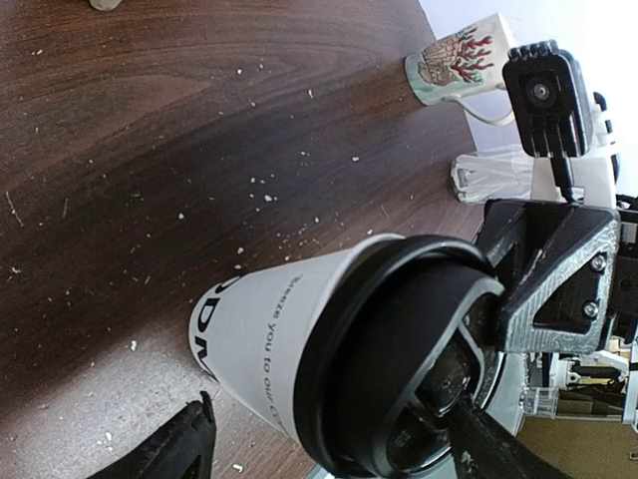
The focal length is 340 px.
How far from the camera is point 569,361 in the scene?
105.2 cm

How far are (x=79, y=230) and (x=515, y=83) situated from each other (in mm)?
216

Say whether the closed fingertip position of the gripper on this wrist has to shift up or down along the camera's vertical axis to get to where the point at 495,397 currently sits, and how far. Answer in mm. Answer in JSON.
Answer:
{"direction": "down", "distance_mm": 227}

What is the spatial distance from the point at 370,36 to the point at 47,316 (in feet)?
1.278

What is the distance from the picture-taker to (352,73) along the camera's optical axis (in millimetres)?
294

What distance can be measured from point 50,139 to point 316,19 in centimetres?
25.0

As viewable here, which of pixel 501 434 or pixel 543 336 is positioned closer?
pixel 501 434

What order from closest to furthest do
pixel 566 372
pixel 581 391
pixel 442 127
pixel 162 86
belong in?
pixel 162 86, pixel 442 127, pixel 566 372, pixel 581 391

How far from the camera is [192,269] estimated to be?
17.2cm

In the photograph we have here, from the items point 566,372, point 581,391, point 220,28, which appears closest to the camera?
point 220,28

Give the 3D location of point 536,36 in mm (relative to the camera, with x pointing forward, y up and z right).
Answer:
(426, 371, 363)

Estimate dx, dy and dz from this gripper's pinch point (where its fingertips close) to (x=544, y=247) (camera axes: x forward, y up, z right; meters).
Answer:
(0.016, 0.053, 0.081)

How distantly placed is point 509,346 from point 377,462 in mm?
54

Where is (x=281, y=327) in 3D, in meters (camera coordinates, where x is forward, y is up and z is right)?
(0.100, -0.024, -0.014)

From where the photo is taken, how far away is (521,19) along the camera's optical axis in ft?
1.397

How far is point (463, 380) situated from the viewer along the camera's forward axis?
0.092 meters

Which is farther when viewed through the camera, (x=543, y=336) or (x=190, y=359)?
(x=190, y=359)

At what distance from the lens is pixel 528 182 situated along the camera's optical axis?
372 millimetres

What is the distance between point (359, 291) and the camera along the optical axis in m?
0.085

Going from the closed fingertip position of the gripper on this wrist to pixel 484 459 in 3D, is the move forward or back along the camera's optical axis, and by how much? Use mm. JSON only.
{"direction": "back", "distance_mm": 28}

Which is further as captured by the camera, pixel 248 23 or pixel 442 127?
pixel 442 127

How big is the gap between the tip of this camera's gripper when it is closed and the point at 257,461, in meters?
0.133

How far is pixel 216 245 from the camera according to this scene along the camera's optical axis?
0.183 meters

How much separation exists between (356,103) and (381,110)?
4.2 cm

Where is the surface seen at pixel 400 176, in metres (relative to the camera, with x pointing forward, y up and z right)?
(0.334, 0.075, 0.074)

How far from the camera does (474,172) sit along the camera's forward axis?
422 millimetres

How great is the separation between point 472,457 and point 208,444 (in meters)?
0.078
